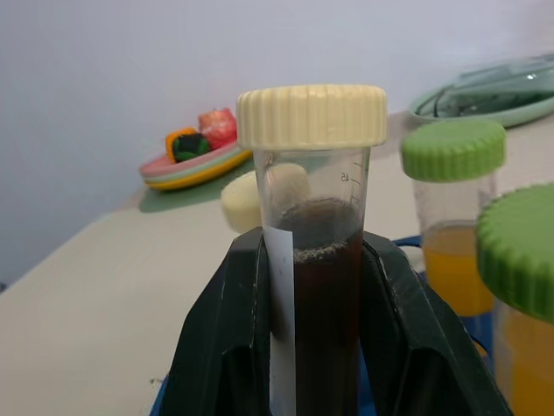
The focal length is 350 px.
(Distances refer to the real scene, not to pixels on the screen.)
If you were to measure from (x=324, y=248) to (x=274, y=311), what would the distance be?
2.1 centimetres

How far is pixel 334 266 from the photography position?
7.4cm

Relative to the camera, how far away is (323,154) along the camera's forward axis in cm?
6.9

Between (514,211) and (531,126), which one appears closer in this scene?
(514,211)

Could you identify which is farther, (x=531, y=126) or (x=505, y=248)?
(x=531, y=126)

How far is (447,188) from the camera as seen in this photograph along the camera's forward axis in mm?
119

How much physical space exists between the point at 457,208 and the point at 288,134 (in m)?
0.088

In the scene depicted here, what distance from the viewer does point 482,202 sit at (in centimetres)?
12.4

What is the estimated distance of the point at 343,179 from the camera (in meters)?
0.072

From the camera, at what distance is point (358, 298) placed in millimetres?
80

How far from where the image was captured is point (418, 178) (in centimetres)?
12.1

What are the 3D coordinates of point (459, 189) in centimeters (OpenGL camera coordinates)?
(6.3, 0.6, -11.9)

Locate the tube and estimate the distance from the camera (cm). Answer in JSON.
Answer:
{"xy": [318, 286], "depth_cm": 7.4}

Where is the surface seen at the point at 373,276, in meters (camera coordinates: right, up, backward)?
(0.020, -0.014, -0.072)

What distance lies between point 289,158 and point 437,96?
51.1cm

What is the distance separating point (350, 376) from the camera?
8.4 cm

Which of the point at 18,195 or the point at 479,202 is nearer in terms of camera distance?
the point at 479,202
